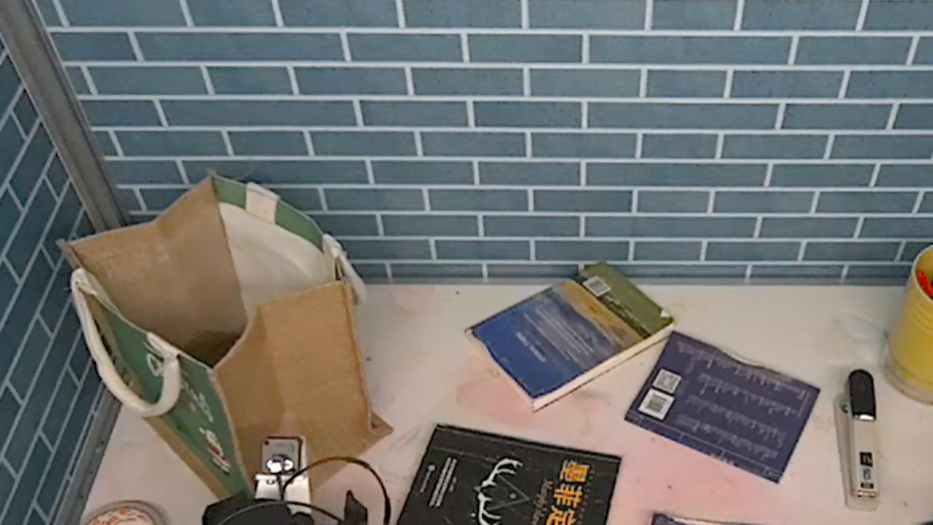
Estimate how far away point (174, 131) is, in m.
1.098
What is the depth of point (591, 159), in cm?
113.6
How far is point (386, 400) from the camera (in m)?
1.126
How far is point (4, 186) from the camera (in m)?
0.977
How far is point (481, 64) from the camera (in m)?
1.029
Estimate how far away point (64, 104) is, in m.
1.037
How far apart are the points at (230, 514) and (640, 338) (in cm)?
55.1
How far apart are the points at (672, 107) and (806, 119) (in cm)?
15.1
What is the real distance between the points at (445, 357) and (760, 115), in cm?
45.2
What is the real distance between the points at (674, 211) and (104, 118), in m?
0.653
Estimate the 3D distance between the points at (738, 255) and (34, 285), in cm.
80.7
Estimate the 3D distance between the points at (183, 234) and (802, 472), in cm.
68.7
